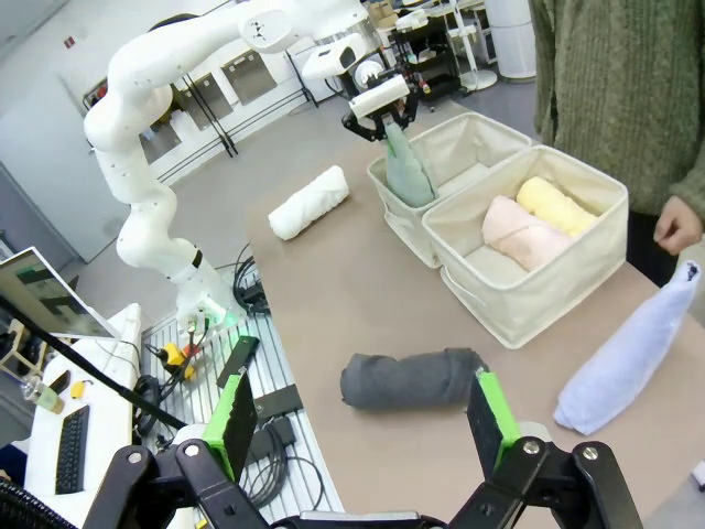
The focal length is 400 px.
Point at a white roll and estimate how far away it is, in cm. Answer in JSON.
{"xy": [326, 192], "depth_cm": 94.8}
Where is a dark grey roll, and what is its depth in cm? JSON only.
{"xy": [430, 379], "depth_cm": 51.1}
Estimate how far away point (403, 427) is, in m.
0.554
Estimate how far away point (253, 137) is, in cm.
415.5
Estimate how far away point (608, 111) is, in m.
0.550
